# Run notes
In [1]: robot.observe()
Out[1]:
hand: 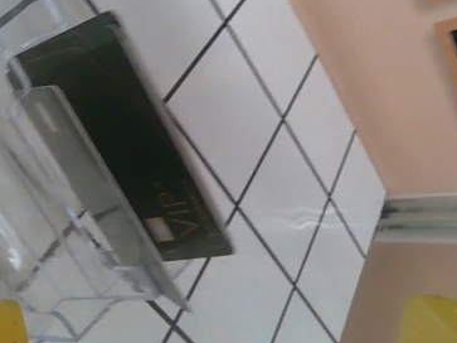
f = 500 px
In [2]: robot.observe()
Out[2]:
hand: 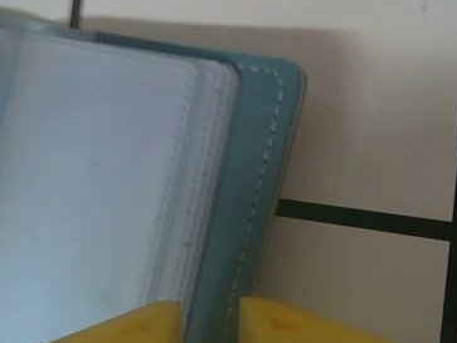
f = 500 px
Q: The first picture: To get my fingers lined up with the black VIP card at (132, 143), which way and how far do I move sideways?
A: 2.5 cm to the left.
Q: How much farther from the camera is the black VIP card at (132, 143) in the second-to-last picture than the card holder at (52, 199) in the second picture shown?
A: 4.8 cm.
